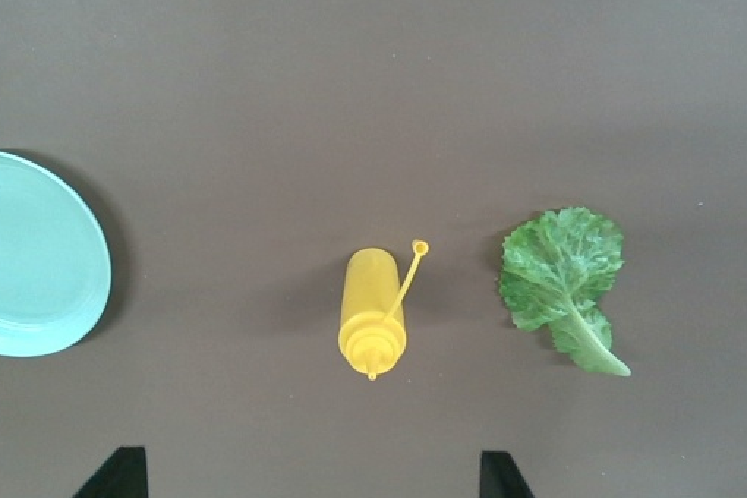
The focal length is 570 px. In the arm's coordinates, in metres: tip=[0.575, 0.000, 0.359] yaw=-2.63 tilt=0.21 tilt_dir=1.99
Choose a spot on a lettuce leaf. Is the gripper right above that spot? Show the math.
Lettuce leaf: at (563, 258)
Spot straight below the gripper: (347, 196)
Gap right in the image ~ 0.190 m
Gap up in the image ~ -0.053 m
Image right, in the arm's axes = (cos(yaw), sin(yaw)) = (cos(-2.63), sin(-2.63)) = (-0.872, -0.490)
Image up, in the arm's axes = (-sin(yaw), cos(yaw)) = (0.490, -0.872)
Move = gap right * image right + gap up * image up = 0.190 * (-0.872, -0.490) + (-0.053) * (0.490, -0.872) = (-0.192, -0.047) m
New position = tip + move = (0.575, 0.000) + (-0.192, -0.047) = (0.383, -0.047) m
Distance to move = sqrt((-0.192)**2 + (-0.047)**2) = 0.198 m
Lined up (within 0.02 m)? 0.198 >= 0.02, so no
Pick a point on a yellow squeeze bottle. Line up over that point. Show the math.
Yellow squeeze bottle: at (374, 336)
Spot straight below the gripper: (347, 196)
Gap right in the image ~ 0.020 m
Gap up in the image ~ -0.064 m
Image right, in the arm's axes = (cos(yaw), sin(yaw)) = (cos(-2.63), sin(-2.63)) = (-0.872, -0.490)
Image up, in the arm's axes = (-sin(yaw), cos(yaw)) = (0.490, -0.872)
Move = gap right * image right + gap up * image up = 0.020 * (-0.872, -0.490) + (-0.064) * (0.490, -0.872) = (-0.049, 0.046) m
New position = tip + move = (0.575, 0.000) + (-0.049, 0.046) = (0.526, 0.046) m
Distance to move = sqrt((-0.049)**2 + 0.046**2) = 0.067 m
Already lined up (within 0.02 m)? 0.067 >= 0.02, so no
